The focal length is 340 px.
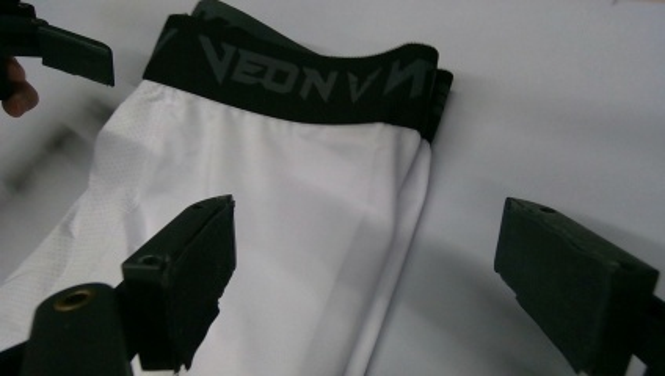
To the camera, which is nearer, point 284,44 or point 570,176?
point 570,176

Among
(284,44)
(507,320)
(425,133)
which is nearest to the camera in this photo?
(507,320)

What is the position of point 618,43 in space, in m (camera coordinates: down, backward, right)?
(-0.058, -0.133, 0.113)

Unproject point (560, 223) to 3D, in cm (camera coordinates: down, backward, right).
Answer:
(0.8, -7.4, 5.0)

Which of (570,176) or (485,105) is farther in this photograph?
(485,105)

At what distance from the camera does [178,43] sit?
16.1cm

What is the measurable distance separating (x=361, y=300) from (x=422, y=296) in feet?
0.073

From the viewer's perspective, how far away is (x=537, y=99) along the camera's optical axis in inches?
5.33

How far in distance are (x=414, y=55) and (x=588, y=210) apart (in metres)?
0.081

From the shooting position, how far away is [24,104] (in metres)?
0.210

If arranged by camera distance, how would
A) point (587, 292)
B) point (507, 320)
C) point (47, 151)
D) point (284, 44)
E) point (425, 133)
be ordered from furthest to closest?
point (47, 151)
point (284, 44)
point (425, 133)
point (507, 320)
point (587, 292)

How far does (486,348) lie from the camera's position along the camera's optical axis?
0.350 ft

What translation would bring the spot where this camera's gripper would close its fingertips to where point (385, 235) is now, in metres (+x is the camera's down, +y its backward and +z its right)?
(0.010, -0.019, 0.012)

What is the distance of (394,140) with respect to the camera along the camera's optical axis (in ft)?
0.422

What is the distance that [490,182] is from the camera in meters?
0.128

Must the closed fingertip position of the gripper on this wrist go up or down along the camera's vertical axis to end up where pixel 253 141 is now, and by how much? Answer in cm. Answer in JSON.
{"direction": "up", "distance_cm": 3.0}

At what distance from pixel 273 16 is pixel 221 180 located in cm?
13.0

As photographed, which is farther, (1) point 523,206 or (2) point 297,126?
(2) point 297,126

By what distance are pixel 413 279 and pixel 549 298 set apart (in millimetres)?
54

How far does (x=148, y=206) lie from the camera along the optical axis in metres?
0.175

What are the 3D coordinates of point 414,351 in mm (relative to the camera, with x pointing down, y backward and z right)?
(55, -113, 28)

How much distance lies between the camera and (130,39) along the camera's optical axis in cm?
28.1

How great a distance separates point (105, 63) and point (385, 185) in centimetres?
18.8

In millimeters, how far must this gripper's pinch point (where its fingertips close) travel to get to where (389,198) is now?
22

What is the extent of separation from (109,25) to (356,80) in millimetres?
292

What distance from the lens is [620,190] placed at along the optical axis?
11.2 centimetres

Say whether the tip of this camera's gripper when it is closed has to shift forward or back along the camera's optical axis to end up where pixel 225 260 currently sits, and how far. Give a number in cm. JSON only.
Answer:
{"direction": "back", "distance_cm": 2.5}
